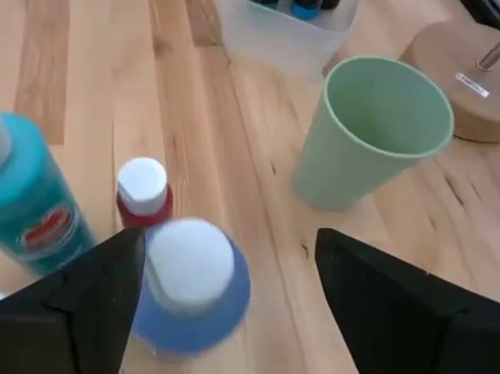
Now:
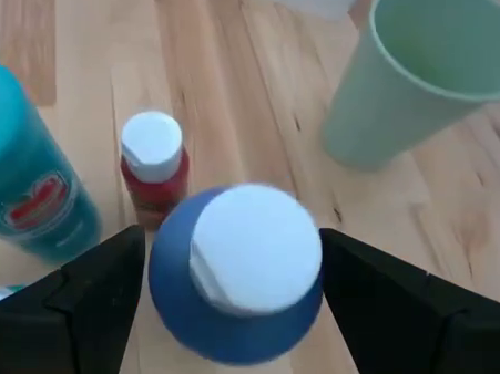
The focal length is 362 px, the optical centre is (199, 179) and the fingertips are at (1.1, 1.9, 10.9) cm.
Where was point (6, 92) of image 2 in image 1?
[32, 144]
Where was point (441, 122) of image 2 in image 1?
[386, 174]
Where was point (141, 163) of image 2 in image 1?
[133, 199]
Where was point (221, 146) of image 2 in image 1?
[205, 186]
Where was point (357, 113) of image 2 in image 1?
[319, 163]
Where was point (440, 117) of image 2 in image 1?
[385, 170]
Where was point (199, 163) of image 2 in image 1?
[184, 201]
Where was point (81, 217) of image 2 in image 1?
[80, 242]
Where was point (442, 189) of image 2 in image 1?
[399, 231]
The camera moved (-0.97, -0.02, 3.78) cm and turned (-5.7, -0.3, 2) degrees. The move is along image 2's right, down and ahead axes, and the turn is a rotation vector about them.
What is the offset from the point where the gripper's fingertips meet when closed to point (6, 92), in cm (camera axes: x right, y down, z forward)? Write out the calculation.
Same point in image 1: (32, 144)
Lens distortion: small
Without the rotation = (32, 144) rotated by (5.7, 0.3, -2) degrees = (30, 113)
Parallax in x = 30 - 6 = 24 px
Pixels from centre = 30 - 199 = -169 px
Depth = (focal length × move right - pixels from centre × move ahead) / parallax = (362 × (-0.97) - (-169) × 3.78) / 24 = (-351.14 - (-638.82)) / 24 = 287.68 / 24 = 12.0 cm
Right of the camera = (x - centre x) × depth / focal length = (6 - 199) × 12.0 / 362 = -6.4 cm
Down from the camera = (y - centre y) × depth / focal length = (92 - 179) × 12.0 / 362 = -2.9 cm
Offset = (right, down, depth) - fingertips = (-6.4, -2.9, 12.0) - (1.1, 1.9, 10.9) = (-7.5, -4.8, 1.1) cm
Between the fingers? no
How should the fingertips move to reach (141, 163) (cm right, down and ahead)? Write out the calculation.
Same point in image 1: (133, 199)
Lens distortion: small
Without the rotation = (133, 199) rotated by (5.7, 0.3, -2) degrees = (135, 165)
Parallax in x = 135 - 141 = -6 px, too small to triangulate
Depth by eye ≈ 15.3 cm
Right of the camera = (x - centre x) × depth / focal length = (141 - 199) × 15.3 / 362 = -2.5 cm
Down from the camera = (y - centre y) × depth / focal length = (163 - 179) × 15.3 / 362 = -0.7 cm
Offset = (right, down, depth) - fingertips = (-2.5, -0.7, 15.3) - (1.1, 1.9, 10.9) = (-3.6, -2.6, 4.4) cm
Between the fingers? no
